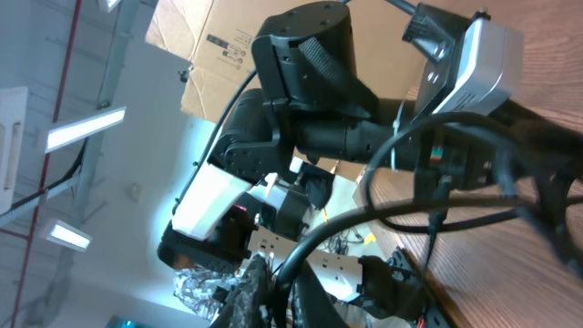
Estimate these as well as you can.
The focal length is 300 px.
> Does the point at (522, 226) appear deeper in the image than the point at (191, 72)?
No
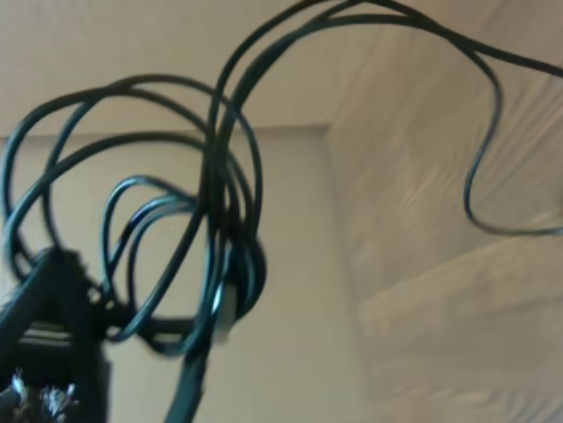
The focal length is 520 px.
> Does the point at (423, 390) appear deeper in the image than the point at (117, 361)?
No
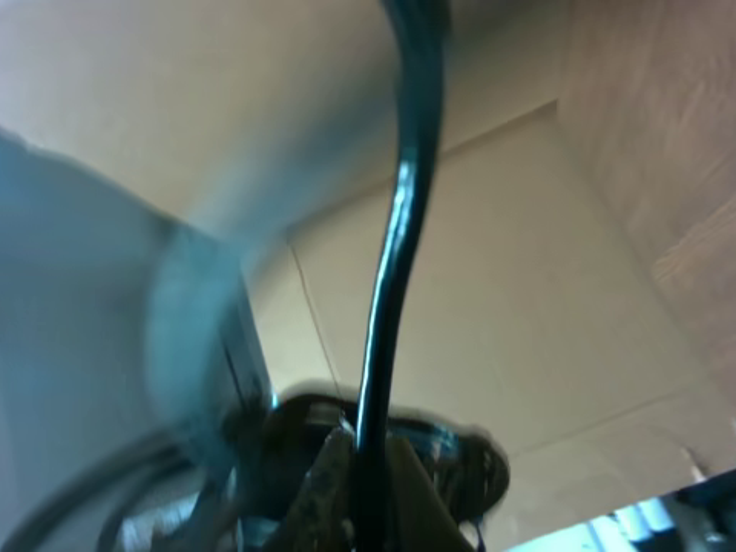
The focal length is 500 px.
> Does the point at (201, 98) appear deeper in the image than the point at (359, 476)?
Yes
